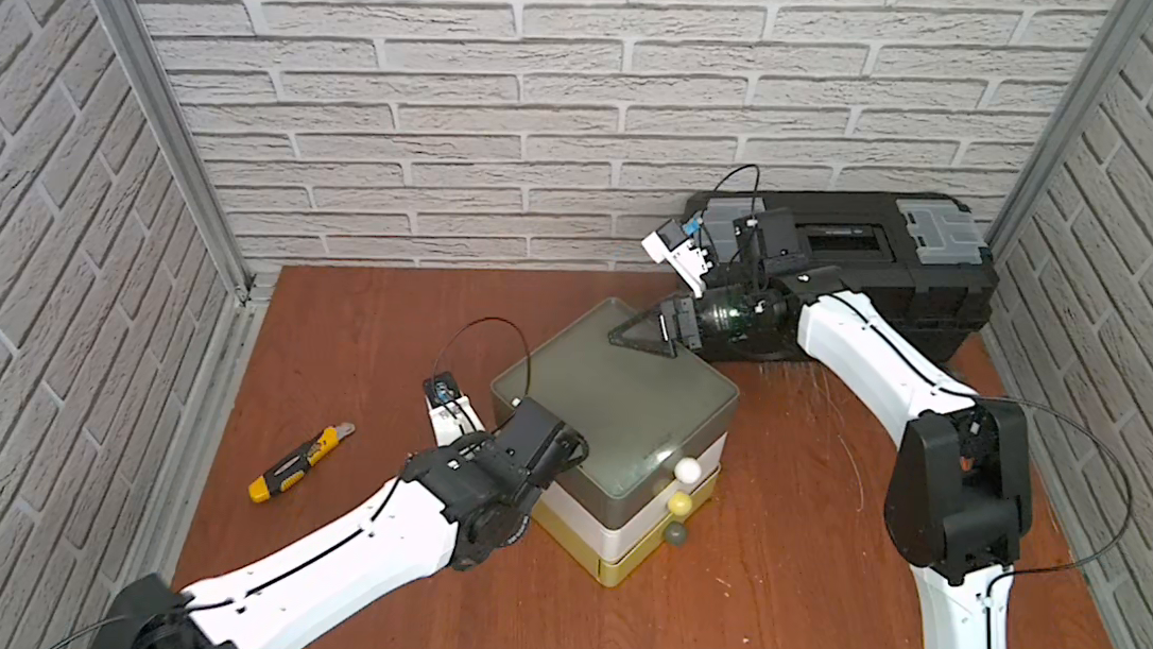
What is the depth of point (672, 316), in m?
0.817
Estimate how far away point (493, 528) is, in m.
0.592
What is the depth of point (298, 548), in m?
0.502
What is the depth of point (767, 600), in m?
0.908
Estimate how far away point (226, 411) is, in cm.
108.7
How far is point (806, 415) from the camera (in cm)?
107.4
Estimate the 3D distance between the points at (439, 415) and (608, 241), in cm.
56.4
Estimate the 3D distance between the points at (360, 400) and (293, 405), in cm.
9.6
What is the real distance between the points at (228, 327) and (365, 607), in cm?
84.1
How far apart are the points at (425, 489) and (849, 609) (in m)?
0.585
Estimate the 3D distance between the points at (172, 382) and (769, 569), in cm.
84.2
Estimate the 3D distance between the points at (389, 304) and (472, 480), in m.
0.680
